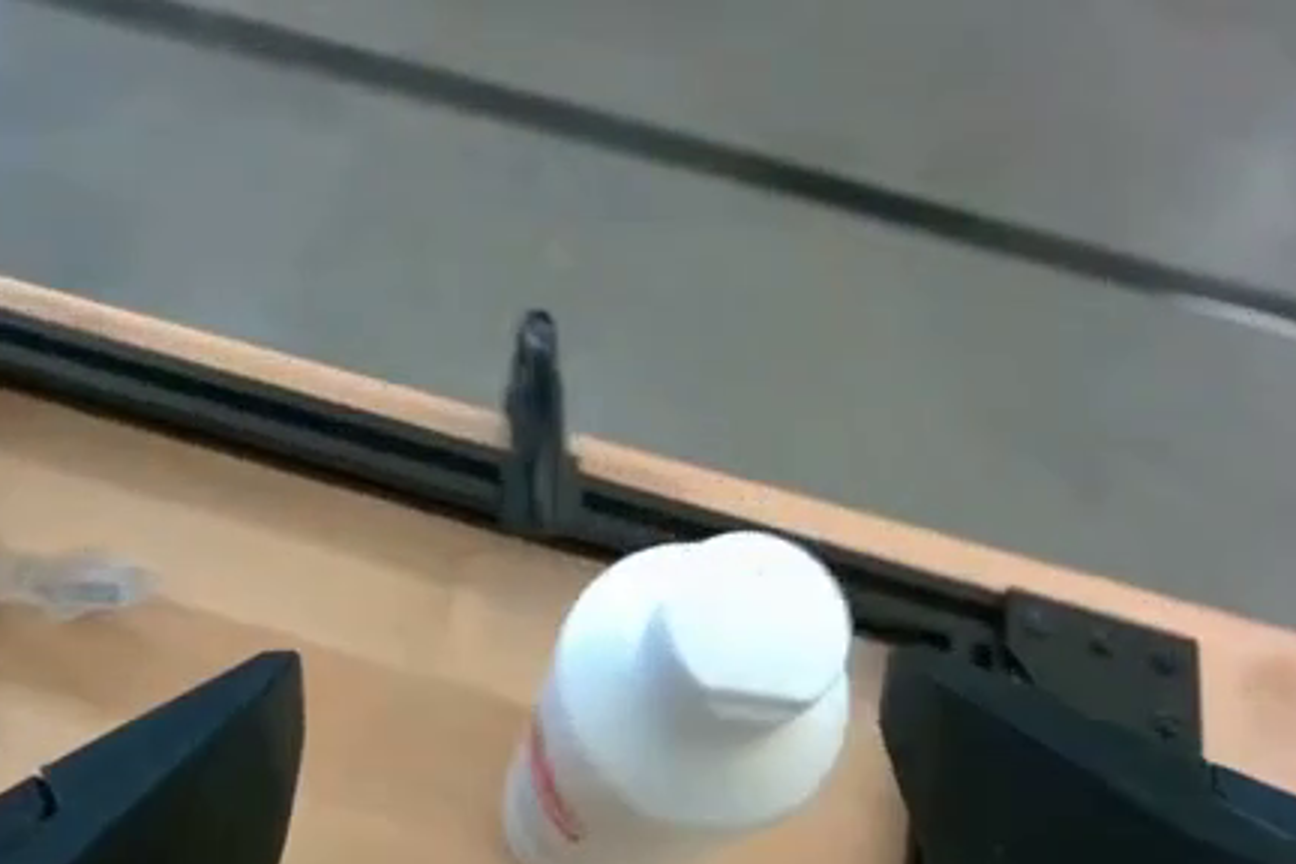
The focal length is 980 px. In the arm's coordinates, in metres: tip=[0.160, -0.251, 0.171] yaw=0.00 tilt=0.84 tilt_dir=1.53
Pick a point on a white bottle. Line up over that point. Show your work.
White bottle: at (688, 715)
Where the gripper would land: (569, 816)
Gap right in the image ≈ 0.014 m
Gap up in the image ≈ 0.007 m
Image right, in the arm's axes = (cos(yaw), sin(yaw)) = (cos(0.00), sin(0.00)) = (1.000, 0.000)
Image up, in the arm's axes = (-sin(yaw), cos(yaw)) = (0.000, 1.000)
Move = gap right × image right + gap up × image up = 0.014 × (1.000, 0.000) + 0.007 × (0.000, 1.000) = (0.014, 0.007) m
Goal = tip + move = (0.160, -0.251) + (0.014, 0.007) = (0.174, -0.244) m
Length of the move = √(0.014² + 0.007²) = 0.016 m
Already lined up (within 0.02 m)? 0.016 < 0.02, so yes
